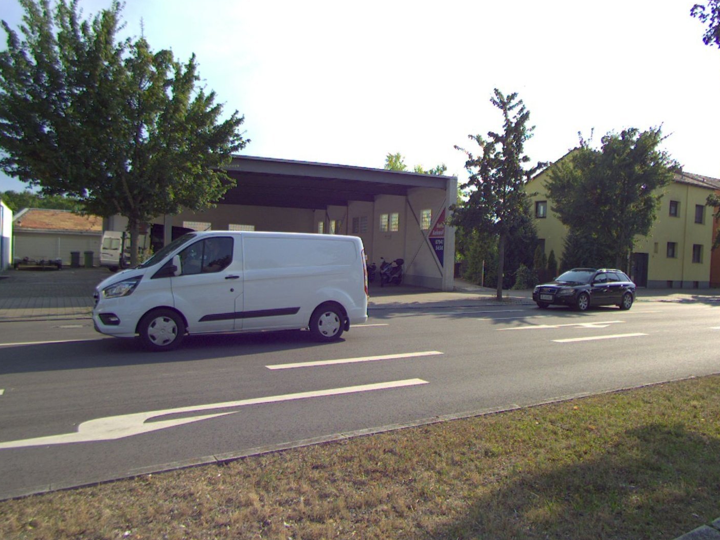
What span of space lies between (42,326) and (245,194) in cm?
2194

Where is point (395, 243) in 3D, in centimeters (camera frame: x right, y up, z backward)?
(200, 147, -2845)

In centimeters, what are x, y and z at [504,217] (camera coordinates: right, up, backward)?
(578, 203, -2033)

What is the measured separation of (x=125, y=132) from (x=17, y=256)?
20.8 metres

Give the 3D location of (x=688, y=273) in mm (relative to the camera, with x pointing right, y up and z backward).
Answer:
(23731, -269, -36947)

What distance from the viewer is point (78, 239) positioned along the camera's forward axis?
36.2 m

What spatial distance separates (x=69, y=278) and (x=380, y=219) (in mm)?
16846

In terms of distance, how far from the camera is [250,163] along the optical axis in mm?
18756

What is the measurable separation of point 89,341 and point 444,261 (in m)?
17.8

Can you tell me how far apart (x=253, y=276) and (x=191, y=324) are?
1272 mm

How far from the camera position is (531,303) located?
1799 cm

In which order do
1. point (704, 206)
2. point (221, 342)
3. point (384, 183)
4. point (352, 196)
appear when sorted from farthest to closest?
point (704, 206) > point (352, 196) > point (384, 183) > point (221, 342)

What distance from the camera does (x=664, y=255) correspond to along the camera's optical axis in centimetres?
3502

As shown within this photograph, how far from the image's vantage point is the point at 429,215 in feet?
83.0

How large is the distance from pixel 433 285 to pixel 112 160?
15.4m

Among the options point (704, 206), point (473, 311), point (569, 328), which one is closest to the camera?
point (569, 328)

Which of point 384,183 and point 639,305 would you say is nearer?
point 639,305

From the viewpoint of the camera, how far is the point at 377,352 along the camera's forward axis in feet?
26.4

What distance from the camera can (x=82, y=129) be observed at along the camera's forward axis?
40.6 ft

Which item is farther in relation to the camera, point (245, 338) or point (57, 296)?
point (57, 296)

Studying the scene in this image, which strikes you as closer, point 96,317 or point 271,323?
point 271,323

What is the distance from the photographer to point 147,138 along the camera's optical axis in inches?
541

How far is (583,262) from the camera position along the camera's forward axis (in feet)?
101
